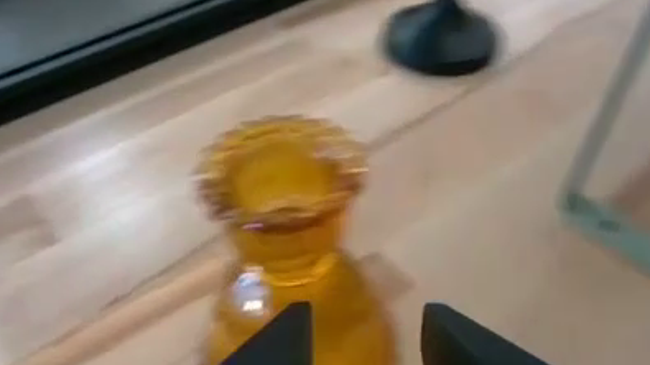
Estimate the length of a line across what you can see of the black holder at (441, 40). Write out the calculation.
True size ≈ 5.1 cm
Edge pixels: (384, 39), (466, 8)
Apparent size = √((466 - 384)² + (39 - 8)²) = 88 px
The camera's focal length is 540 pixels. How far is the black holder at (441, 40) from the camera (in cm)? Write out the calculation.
Depth = focal length × true size / apparent size = 540 × 5.1 / 88 = 31.3 cm
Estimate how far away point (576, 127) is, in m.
0.28
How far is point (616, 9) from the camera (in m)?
0.34
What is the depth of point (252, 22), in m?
0.36
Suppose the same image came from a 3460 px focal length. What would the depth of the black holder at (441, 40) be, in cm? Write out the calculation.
Depth = focal length × true size / apparent size = 3460 × 5.1 / 88 = 200.5 cm
